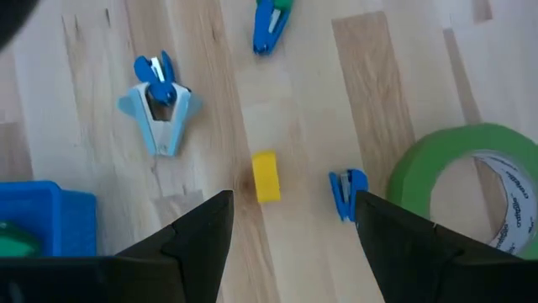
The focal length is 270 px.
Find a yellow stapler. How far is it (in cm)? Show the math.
Location: (266, 177)
Edges: (254, 178), (277, 174)
Apparent span = sqrt((277 - 254)^2 + (178 - 174)^2) = 23 px
Physical span ≈ 1.7 cm
Depth = focal length * physical span / apparent span = 270 * 1.7 / 23 = 20.0 cm
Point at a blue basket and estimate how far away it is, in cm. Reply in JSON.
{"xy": [38, 219], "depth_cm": 21.1}
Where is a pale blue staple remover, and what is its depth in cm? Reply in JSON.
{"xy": [160, 101], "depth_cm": 20.5}
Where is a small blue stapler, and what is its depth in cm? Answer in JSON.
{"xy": [347, 193], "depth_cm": 20.4}
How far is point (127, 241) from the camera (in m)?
0.21
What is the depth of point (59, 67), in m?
0.22
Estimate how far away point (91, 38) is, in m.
0.22
